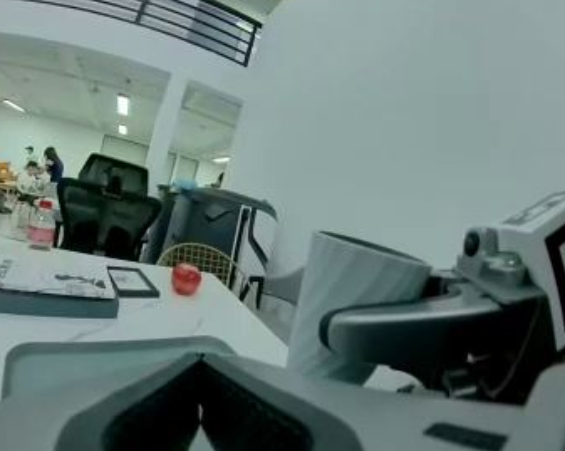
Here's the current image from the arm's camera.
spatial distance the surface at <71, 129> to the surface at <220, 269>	5.37 m
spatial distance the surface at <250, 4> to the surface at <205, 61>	1.27 m
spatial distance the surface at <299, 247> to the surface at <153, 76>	2.79 m
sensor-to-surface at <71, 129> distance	4.01 m
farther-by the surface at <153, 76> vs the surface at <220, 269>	1.19 m
